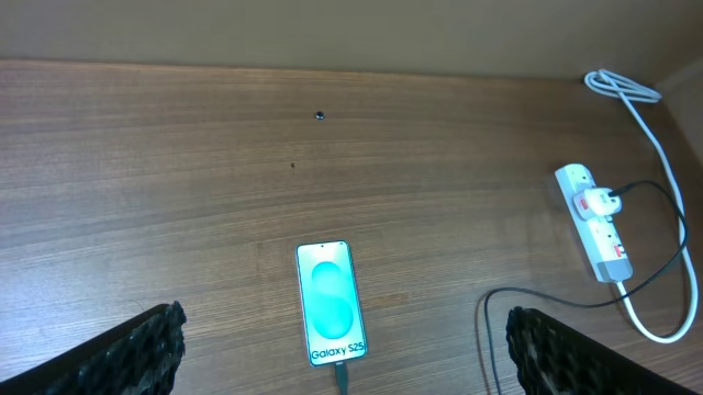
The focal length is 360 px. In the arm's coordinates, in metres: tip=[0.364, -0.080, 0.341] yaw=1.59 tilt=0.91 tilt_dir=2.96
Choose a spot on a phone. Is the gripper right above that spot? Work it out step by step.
Phone: pixel (335, 335)
Going straight down, the gripper lands at: (272, 351)
Gap right in the image ≈ 0.071 m
Gap up in the image ≈ 0.019 m
Image right, in the arm's axes = (cos(yaw), sin(yaw)) = (cos(1.59), sin(1.59)) = (-0.019, 1.000)
Image up, in the arm's axes = (-sin(yaw), cos(yaw)) = (-1.000, -0.019)
Move = gap right × image right + gap up × image up = 0.071 × (-0.019, 1.000) + 0.019 × (-1.000, -0.019) = (-0.020, 0.071) m
Goal = tip + move = (0.364, -0.080) + (-0.020, 0.071) = (0.344, -0.009) m
Length of the move = √((-0.020)² + 0.071²) = 0.074 m
Lined up (within 0.02 m)? 0.074 ≥ 0.02, so no
